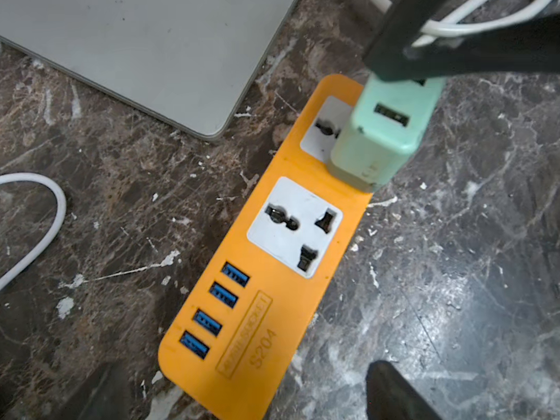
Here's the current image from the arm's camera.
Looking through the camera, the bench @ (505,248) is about 0.202 m away.
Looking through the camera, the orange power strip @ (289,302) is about 0.153 m away.
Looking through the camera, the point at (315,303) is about 0.154 m away.
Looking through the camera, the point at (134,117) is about 0.201 m away.
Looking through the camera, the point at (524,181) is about 0.213 m away.
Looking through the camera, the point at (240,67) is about 0.201 m away.
